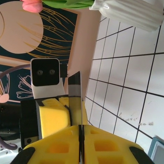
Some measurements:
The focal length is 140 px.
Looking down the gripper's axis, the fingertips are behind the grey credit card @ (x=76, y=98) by 16mm.
